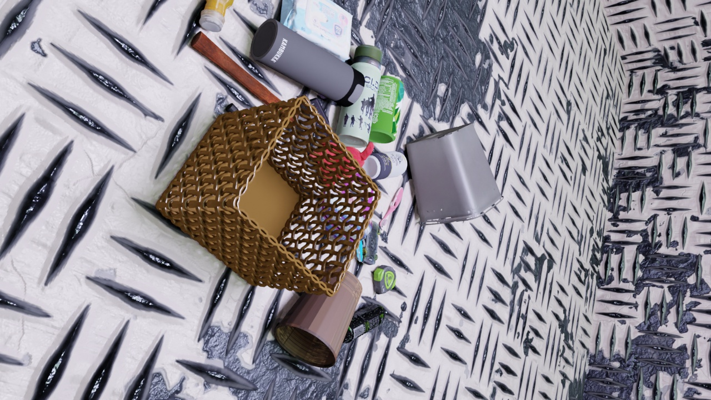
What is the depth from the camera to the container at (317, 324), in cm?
102.6
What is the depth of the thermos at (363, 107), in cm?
116.0
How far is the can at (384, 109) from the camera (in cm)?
121.4
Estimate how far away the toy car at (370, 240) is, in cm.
120.5
